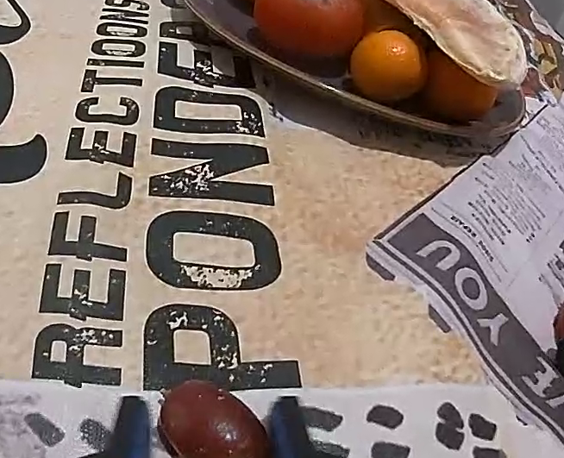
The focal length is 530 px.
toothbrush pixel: No toothbrush in this image
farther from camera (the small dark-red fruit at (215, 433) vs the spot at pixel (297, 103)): spot at pixel (297, 103)
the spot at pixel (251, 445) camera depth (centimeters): 11.2
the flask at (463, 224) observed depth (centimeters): Flask not visible
